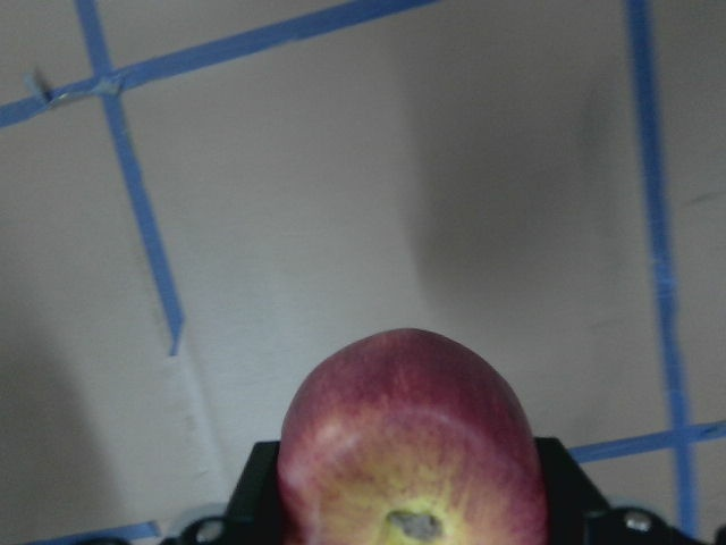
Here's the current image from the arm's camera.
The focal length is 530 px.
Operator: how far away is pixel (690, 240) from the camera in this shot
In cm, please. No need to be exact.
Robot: approx. 26 centimetres
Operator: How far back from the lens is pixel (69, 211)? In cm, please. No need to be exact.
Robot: approx. 28 centimetres
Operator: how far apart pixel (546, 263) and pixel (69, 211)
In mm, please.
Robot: approx. 253 millimetres
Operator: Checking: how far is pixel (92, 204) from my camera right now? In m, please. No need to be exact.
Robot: approx. 0.28 metres
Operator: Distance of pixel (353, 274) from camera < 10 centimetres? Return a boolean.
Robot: false
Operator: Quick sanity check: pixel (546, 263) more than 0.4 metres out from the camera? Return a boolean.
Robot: false
